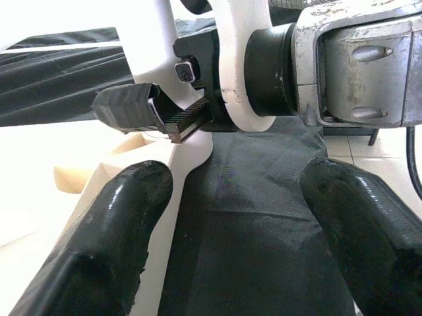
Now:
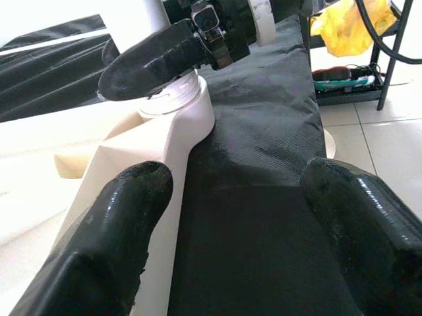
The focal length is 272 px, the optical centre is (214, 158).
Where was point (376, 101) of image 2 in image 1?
[368, 137]
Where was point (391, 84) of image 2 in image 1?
hidden
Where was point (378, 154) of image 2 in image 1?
hidden
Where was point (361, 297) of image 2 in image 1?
on the gripper
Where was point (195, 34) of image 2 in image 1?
moved
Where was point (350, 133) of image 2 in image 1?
hidden
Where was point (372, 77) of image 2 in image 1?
hidden
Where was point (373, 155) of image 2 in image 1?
hidden
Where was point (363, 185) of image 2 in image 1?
on the gripper
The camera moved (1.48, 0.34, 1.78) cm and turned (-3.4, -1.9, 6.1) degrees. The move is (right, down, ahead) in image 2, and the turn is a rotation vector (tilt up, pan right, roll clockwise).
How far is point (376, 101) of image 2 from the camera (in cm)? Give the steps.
In image 1: (368, 137)
Lens distortion: small
Without the rotation = (368, 137) rotated by (3.4, 1.9, -6.1) degrees = (377, 103)
Parallax in y = 103 - 101 = 2 px, too small to triangulate
Depth ≈ 99.7 cm
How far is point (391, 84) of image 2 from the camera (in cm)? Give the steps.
In image 1: hidden, so can't triangulate
Depth ≈ 102.6 cm
